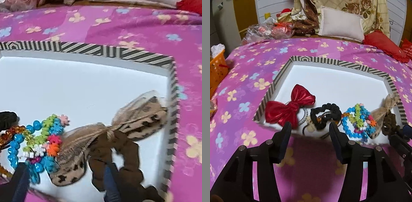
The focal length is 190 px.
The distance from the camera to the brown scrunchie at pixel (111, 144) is 17.1 centimeters.
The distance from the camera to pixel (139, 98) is 19.5 centimeters.
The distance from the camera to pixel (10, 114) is 21.5 centimeters.
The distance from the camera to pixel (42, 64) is 31.9 centimeters.
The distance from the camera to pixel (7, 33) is 45.8 centimeters.
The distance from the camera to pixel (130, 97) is 25.5 centimeters.
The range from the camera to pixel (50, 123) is 20.6 centimeters.
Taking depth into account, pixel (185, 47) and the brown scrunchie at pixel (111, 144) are 30.6 centimeters apart.
